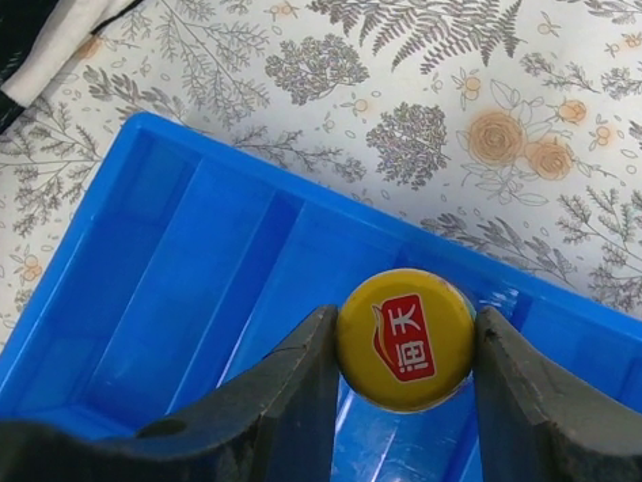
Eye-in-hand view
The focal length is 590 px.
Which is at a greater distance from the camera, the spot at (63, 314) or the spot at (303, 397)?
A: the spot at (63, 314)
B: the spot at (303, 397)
A
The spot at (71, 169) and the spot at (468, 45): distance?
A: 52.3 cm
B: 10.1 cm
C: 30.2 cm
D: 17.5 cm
C
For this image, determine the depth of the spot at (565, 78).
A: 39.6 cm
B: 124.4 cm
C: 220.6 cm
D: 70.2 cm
A
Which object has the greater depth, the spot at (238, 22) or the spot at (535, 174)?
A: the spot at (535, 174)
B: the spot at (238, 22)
B
